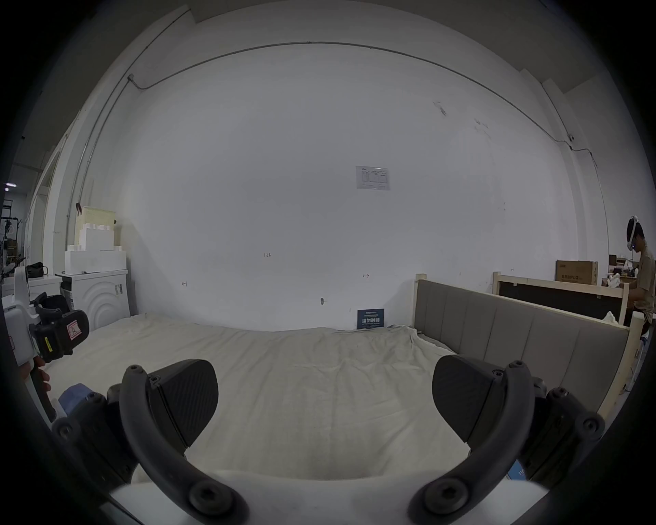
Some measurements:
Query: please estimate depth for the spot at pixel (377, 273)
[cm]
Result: 119.7
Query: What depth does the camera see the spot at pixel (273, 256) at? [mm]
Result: 1158
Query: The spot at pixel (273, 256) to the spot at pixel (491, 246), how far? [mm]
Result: 1697
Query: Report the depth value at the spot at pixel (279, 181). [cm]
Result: 114.5
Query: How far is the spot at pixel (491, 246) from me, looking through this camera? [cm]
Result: 124.2
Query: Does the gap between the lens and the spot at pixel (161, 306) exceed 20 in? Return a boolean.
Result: true
